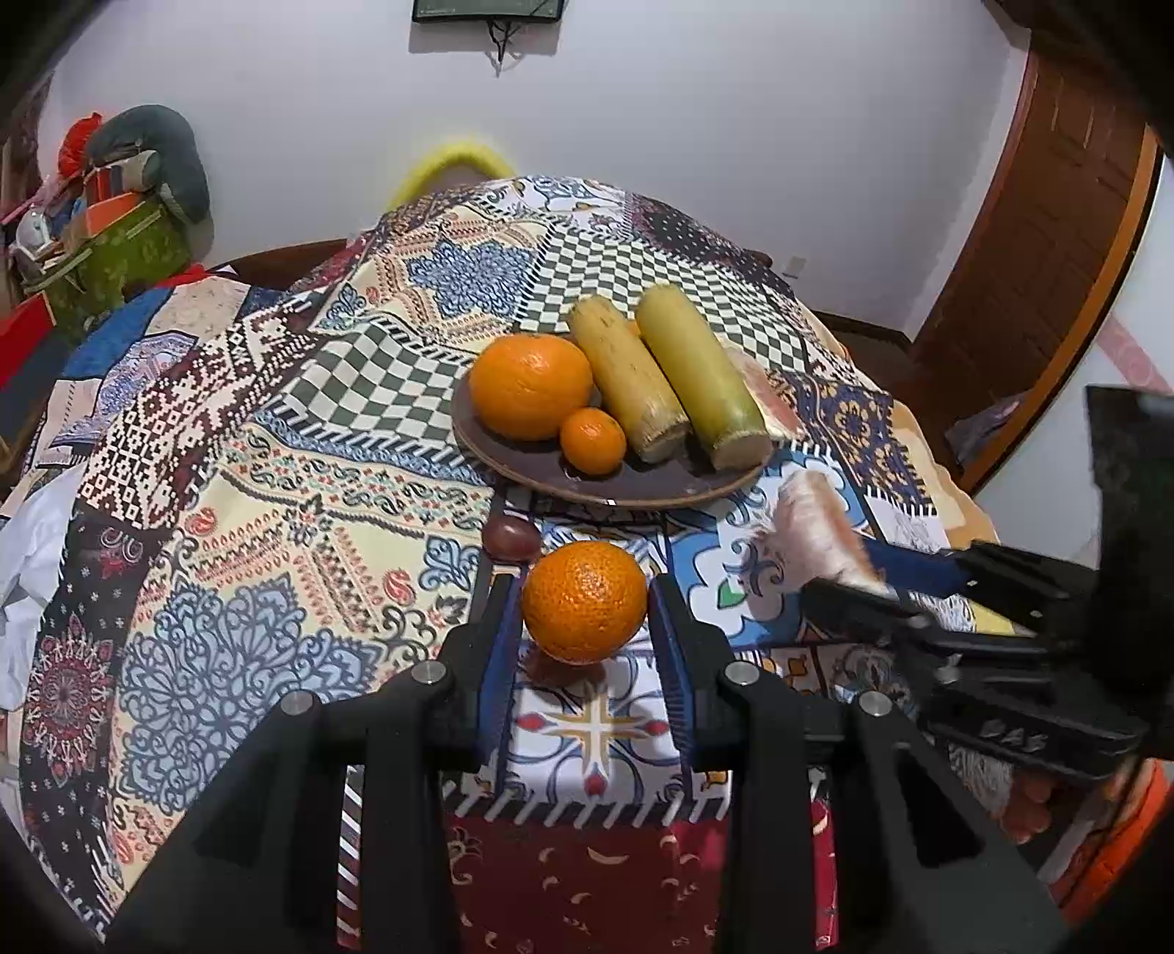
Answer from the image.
What's the grasp width for the big orange at x=527, y=382?
[A] 6.4 cm
[B] 4.0 cm
-> [A] 6.4 cm
Distance of the brown plate from the lens?
[A] 39.4 cm
[B] 22.8 cm
[C] 13.2 cm
-> [B] 22.8 cm
Tell me how far it is between the patchwork cloth at x=283, y=508 and the big orange at x=527, y=382.
[A] 24.1 cm
[B] 13.7 cm
[C] 42.3 cm
[D] 74.5 cm
-> [B] 13.7 cm
Before I pick it up, is the small orange at x=585, y=597 wider than 1.8 cm?
[A] No
[B] Yes
-> [B] Yes
Which one is closer up, the small orange at x=585, y=597 or the patchwork cloth at x=283, y=508?
[A] the patchwork cloth
[B] the small orange
-> [B] the small orange
Range to the big orange at x=527, y=382?
[A] 6.1 cm
[B] 11.6 cm
[C] 41.5 cm
[D] 21.9 cm
-> [D] 21.9 cm
